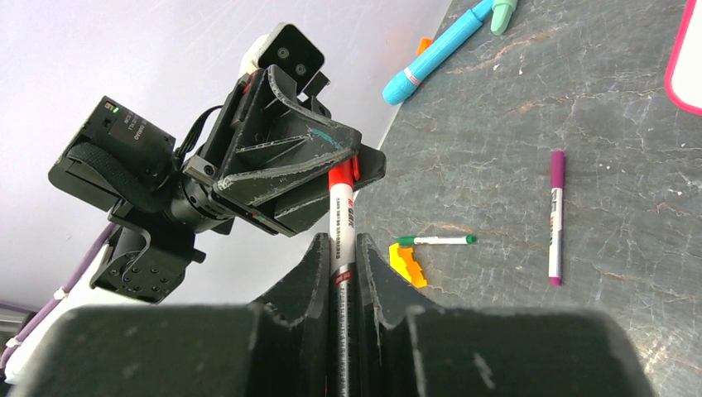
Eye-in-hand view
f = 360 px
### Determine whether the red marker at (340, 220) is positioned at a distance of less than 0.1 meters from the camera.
nope

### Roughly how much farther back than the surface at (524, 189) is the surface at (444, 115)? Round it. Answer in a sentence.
The depth offset of the surface at (444, 115) relative to the surface at (524, 189) is 0.15 meters.

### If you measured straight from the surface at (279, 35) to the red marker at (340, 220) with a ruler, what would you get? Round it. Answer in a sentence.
From the surface at (279, 35) to the red marker at (340, 220) it is 0.18 meters.

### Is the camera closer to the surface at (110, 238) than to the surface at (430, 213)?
yep

